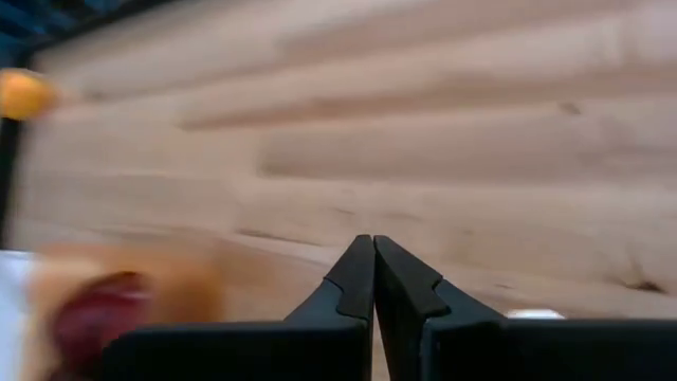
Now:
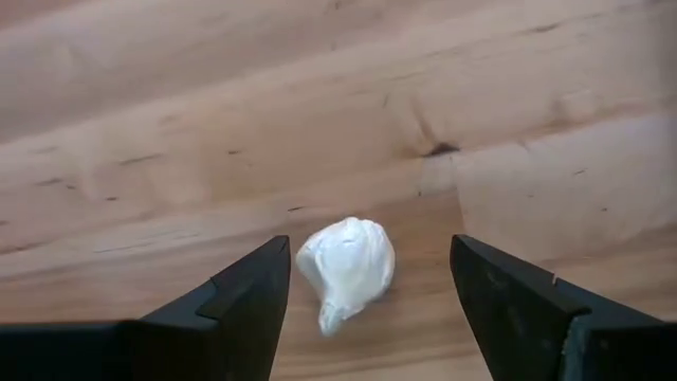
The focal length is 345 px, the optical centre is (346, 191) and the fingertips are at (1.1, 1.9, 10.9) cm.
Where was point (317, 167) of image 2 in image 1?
[529, 264]
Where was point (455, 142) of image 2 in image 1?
[663, 285]
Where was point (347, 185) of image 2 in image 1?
[550, 285]
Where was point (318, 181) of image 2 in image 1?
[526, 273]
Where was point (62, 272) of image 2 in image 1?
[316, 264]
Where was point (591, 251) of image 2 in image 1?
out of view
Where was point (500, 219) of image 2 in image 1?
out of view
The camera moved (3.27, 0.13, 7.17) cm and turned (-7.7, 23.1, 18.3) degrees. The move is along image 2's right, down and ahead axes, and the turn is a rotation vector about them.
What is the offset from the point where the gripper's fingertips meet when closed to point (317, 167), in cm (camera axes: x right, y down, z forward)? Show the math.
Same point in image 1: (529, 264)
Lens distortion: small
Corrected for the turn = (529, 264) rotated by (7.7, -23.1, -18.3) degrees = (381, 178)
Disparity in x = 381 - 317 = 64 px
Pixels from centre = 381 - 346 = 35 px
Depth = (focal length · move right - pixels from centre · move ahead) / disparity = (345 · 3.27 - 35 · 7.17) / 64 = (1128.15 - 250.95) / 64 = 877.2 / 64 = 13.7 cm
Right of the camera = (x - centre x) · depth / focal length = (317 - 346) · 13.7 / 345 = -1.2 cm
Down from the camera = (y - centre y) · depth / focal length = (167 - 191) · 13.7 / 345 = -1.0 cm
Offset = (right, down, depth) - fingertips = (-1.2, -1.0, 13.7) - (1.1, 1.9, 10.9) = (-2.3, -2.9, 2.8) cm
Would closing now pinch that exact spot? no
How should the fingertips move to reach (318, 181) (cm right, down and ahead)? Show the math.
Same point in image 1: (526, 273)
Lens distortion: small
Corrected for the turn = (526, 273) rotated by (7.7, -23.1, -18.3) degrees = (381, 187)
Disparity in x = 381 - 318 = 63 px
Pixels from centre = 381 - 346 = 35 px
Depth = (focal length · move right - pixels from centre · move ahead) / disparity = (345 · 3.27 - 35 · 7.17) / 63 = (1128.15 - 250.95) / 63 = 877.2 / 63 = 13.9 cm
Right of the camera = (x - centre x) · depth / focal length = (318 - 346) · 13.9 / 345 = -1.1 cm
Down from the camera = (y - centre y) · depth / focal length = (181 - 191) · 13.9 / 345 = -0.4 cm
Offset = (right, down, depth) - fingertips = (-1.1, -0.4, 13.9) - (1.1, 1.9, 10.9) = (-2.2, -2.3, 3.0) cm
Would closing now pinch that exact spot? no
